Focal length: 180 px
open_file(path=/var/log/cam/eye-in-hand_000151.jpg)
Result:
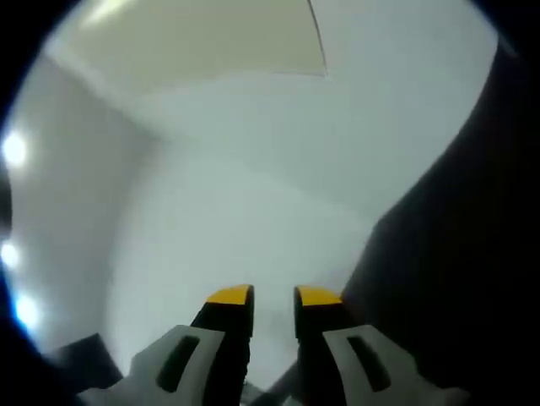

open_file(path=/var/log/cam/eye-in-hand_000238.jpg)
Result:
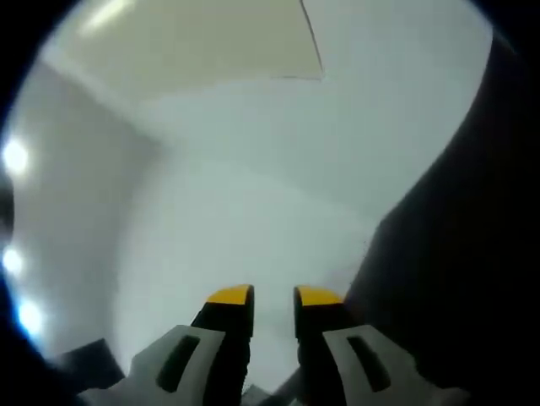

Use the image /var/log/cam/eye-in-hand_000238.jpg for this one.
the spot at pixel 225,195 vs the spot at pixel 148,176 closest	spot at pixel 225,195
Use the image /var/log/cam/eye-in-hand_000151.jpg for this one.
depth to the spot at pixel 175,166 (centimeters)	98.8
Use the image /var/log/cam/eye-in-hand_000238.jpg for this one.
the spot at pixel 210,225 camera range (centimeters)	79.6
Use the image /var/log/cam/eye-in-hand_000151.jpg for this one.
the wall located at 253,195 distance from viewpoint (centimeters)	74.2
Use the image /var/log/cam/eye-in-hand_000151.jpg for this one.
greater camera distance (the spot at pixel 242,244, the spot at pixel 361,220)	spot at pixel 242,244
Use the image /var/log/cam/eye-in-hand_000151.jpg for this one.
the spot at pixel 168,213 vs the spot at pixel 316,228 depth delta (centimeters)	29.5
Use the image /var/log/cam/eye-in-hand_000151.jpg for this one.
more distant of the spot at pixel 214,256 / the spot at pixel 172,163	spot at pixel 172,163
